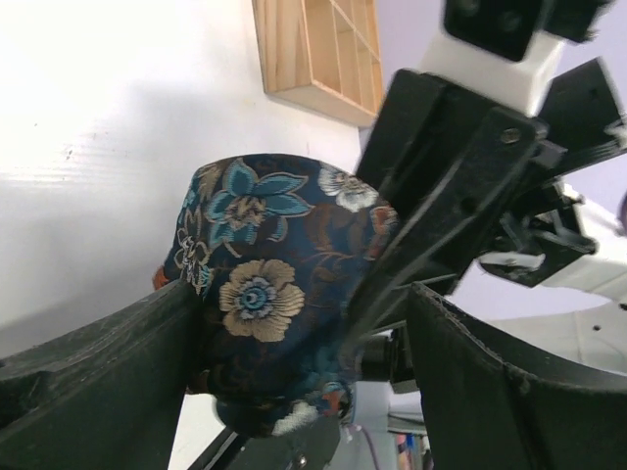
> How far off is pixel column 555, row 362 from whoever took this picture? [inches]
3.0
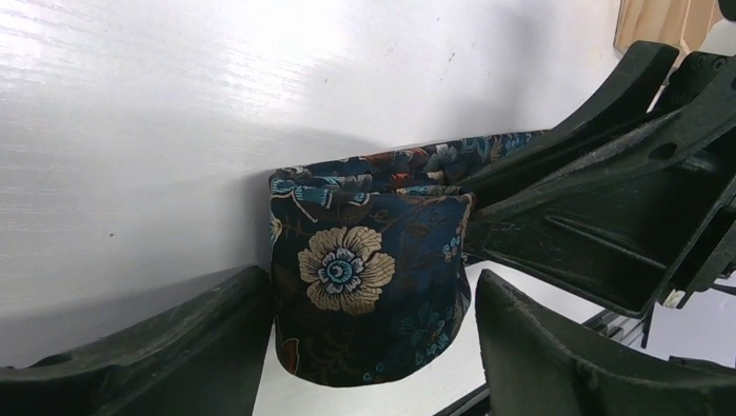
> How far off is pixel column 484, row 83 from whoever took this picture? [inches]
9.4
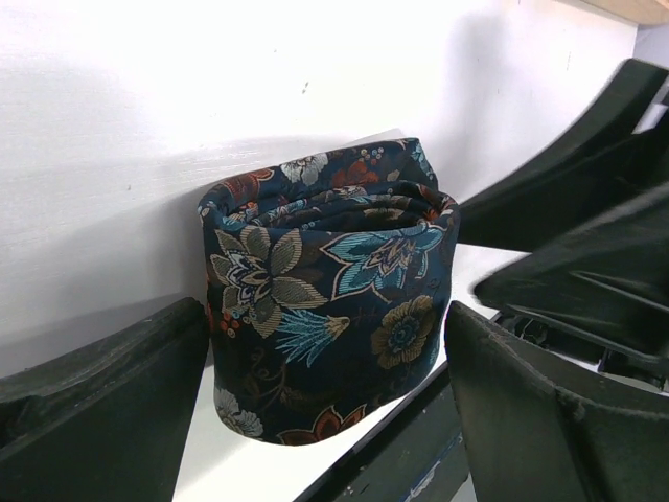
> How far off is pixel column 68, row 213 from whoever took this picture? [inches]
4.7
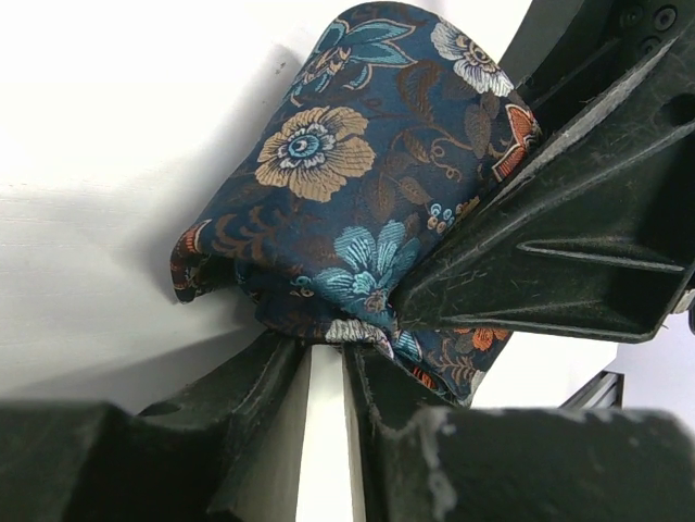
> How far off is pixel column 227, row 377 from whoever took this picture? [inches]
3.5
